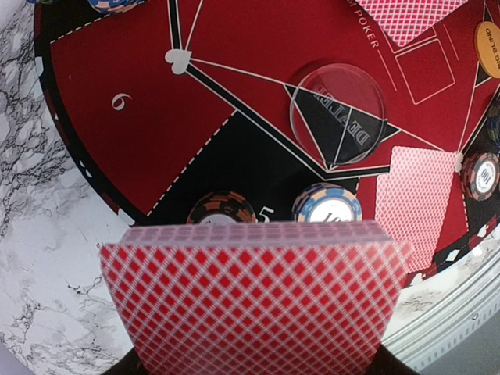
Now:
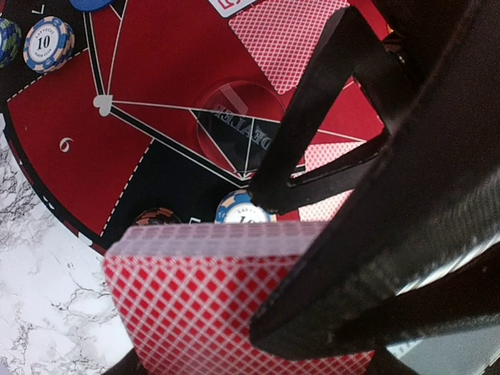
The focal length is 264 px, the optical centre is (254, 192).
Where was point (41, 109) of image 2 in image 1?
[93, 56]
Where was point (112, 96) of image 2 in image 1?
[191, 53]
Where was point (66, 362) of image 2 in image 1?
[74, 348]
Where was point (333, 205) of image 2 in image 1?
[406, 211]
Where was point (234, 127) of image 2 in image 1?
[332, 113]
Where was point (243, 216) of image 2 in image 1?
[330, 212]
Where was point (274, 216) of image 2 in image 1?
[361, 216]
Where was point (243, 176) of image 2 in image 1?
[329, 169]
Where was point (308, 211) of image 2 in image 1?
[383, 214]
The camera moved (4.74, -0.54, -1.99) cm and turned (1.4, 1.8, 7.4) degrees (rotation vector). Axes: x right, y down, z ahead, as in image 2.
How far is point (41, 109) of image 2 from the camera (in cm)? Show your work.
In image 1: (93, 56)
Lens distortion: too large to triangulate
Estimated depth ≈ 14.8 cm
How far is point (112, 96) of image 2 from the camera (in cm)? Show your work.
In image 1: (191, 53)
Lens distortion: too large to triangulate
Estimated depth ≈ 15.5 cm
